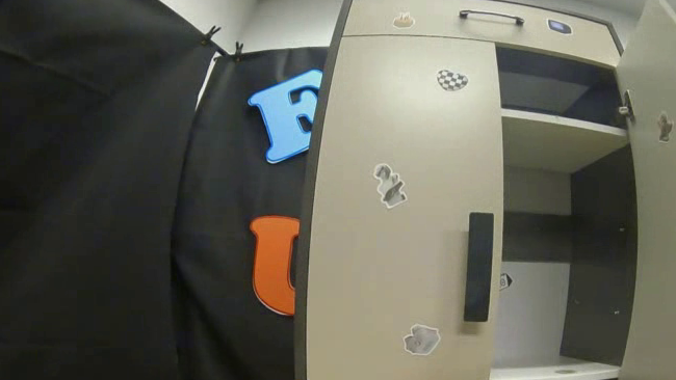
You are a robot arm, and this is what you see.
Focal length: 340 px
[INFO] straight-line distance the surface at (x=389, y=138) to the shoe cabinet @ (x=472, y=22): 0.29 m
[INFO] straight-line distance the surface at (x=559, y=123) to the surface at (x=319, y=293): 0.43 m
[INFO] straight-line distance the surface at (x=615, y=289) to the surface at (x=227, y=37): 1.39 m
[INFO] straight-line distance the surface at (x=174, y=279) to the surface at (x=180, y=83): 0.68 m
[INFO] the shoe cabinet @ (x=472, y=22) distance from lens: 0.46 m
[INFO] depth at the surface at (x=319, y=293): 0.40 m
